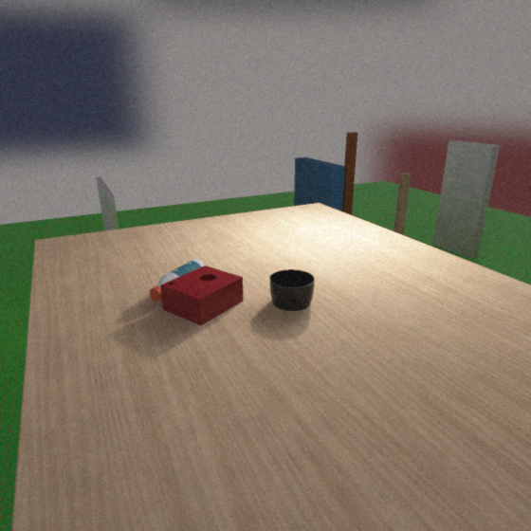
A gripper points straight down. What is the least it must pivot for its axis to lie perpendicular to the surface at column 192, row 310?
90 degrees.
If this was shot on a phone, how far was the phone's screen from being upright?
22 degrees.
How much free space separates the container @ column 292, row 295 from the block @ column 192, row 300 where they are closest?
57 mm.
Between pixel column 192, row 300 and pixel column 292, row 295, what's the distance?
198 mm.
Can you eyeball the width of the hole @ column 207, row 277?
35 mm.
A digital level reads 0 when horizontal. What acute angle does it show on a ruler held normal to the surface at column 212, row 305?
0 degrees.
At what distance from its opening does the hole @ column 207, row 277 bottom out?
9 mm.
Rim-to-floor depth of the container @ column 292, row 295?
50 mm.
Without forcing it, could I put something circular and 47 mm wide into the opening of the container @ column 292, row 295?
Yes.
